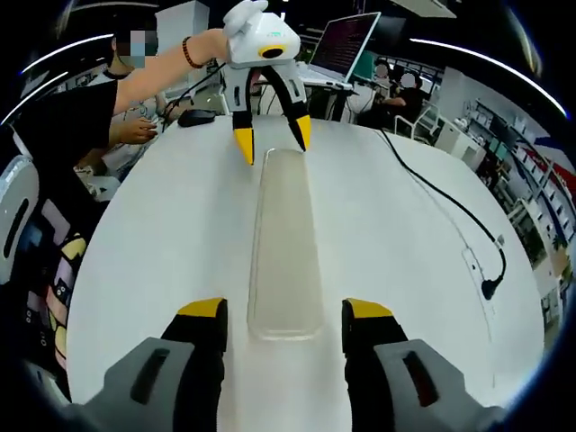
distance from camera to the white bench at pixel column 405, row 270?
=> Approximately 7.3 inches.
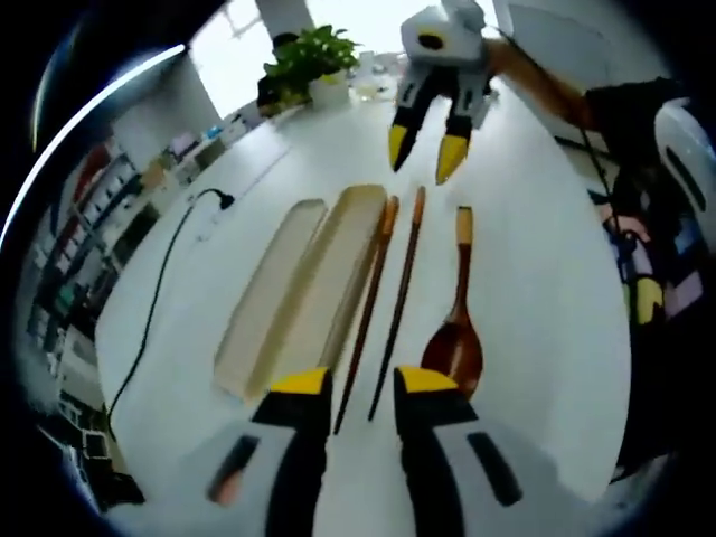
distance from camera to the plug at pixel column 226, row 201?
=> Approximately 15.3 inches.
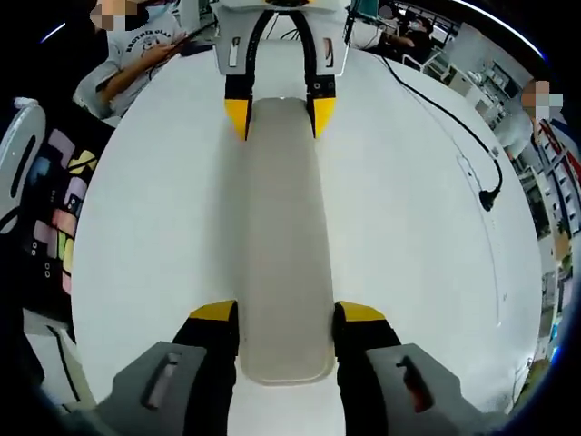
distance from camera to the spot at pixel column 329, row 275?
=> Approximately 4.0 inches.
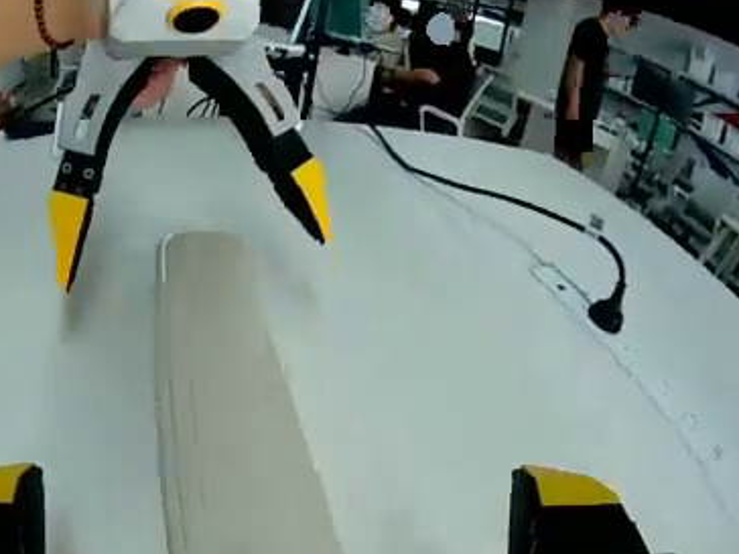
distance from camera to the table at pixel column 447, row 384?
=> Approximately 9.6 inches.
